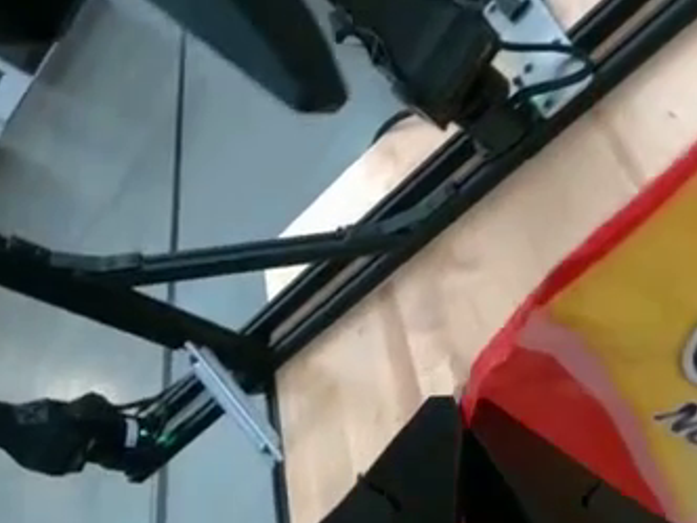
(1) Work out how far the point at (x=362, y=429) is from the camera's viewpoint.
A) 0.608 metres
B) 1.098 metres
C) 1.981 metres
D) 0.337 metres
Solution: A)
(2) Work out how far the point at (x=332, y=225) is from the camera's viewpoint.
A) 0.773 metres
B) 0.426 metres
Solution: A)
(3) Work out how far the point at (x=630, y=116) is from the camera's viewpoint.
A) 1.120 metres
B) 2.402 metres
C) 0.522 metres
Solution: C)
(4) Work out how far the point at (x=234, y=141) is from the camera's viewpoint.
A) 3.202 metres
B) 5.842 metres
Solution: A)
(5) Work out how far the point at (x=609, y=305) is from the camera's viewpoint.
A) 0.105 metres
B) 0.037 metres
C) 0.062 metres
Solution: A)
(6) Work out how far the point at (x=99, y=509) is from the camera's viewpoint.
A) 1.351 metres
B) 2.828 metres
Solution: B)
